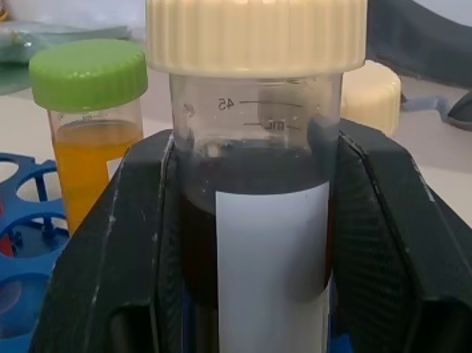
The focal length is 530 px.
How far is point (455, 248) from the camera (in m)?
0.061
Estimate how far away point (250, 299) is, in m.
0.078
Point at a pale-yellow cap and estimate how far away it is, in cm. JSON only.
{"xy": [267, 31], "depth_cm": 6.7}
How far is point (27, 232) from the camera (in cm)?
20.1
